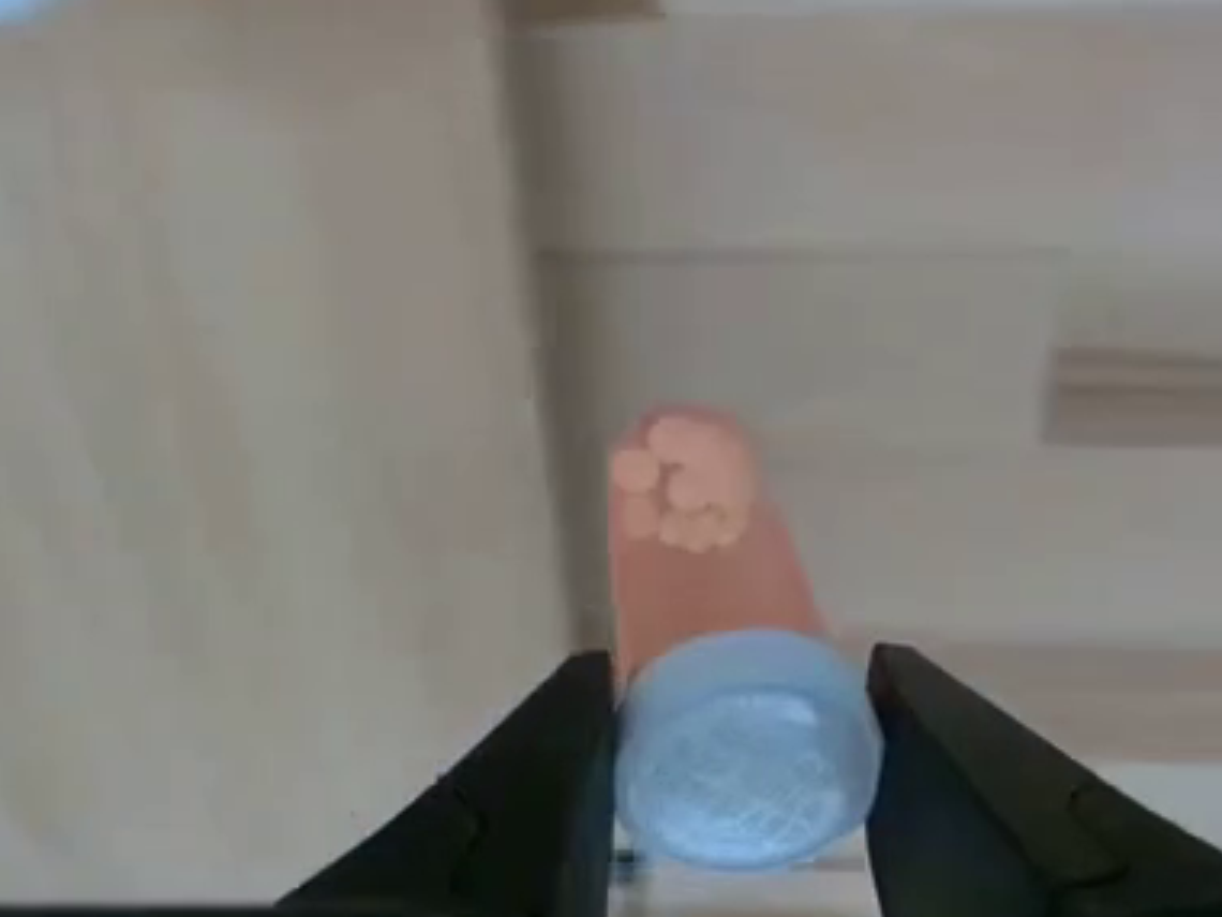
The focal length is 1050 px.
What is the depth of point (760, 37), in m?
0.191
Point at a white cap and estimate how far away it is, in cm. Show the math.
Location: (747, 760)
Opposite edges: (749, 632), (749, 867)
Apparent size = 867 - 632 = 235 px
True size ~ 2.1 cm
Distance from the camera = focal length * true size / apparent size = 1050 * 2.1 / 235 = 9.4 cm
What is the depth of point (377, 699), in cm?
22.1
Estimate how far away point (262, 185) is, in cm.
16.9
